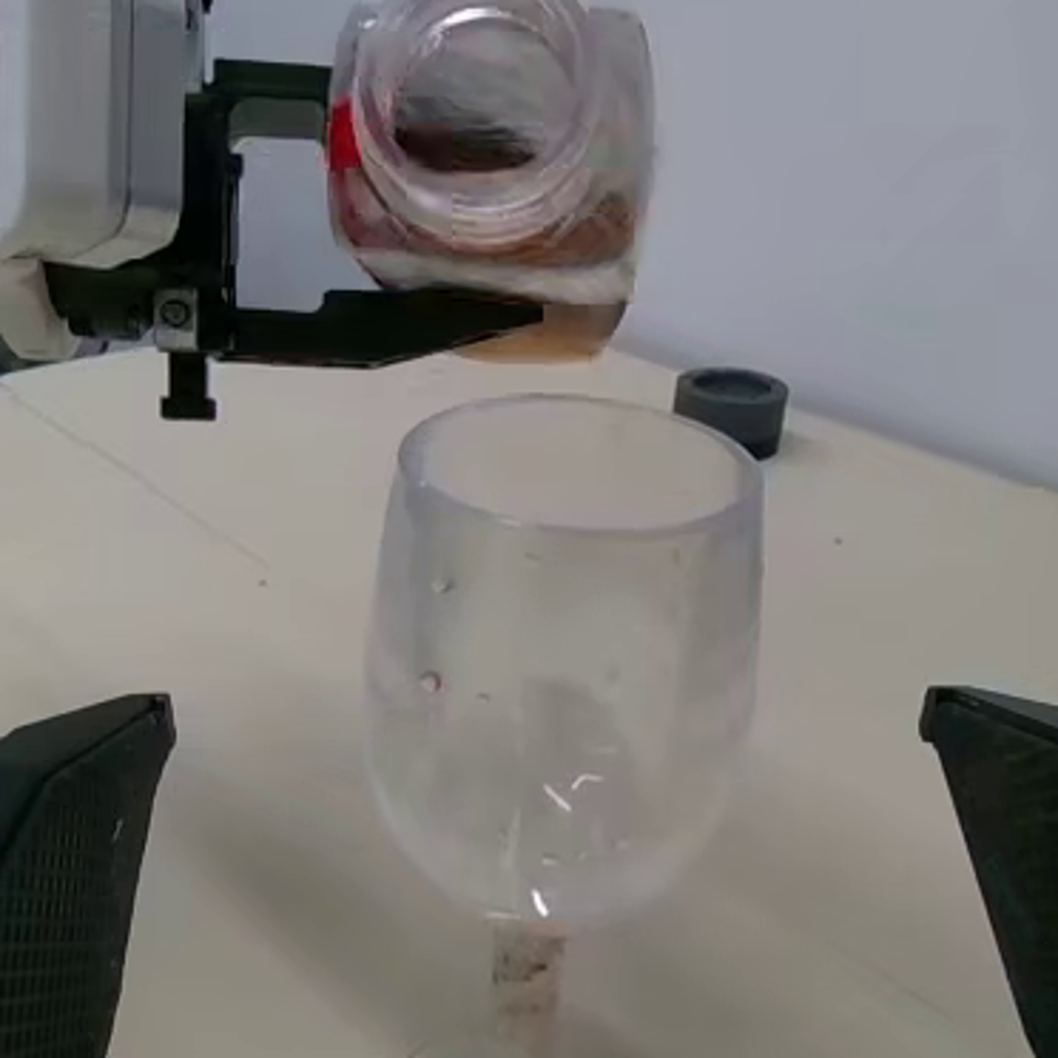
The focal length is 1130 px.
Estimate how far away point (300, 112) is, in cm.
23.1
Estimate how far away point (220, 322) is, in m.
0.238
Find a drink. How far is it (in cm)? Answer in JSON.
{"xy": [496, 240], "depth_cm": 21.2}
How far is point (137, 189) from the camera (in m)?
0.195
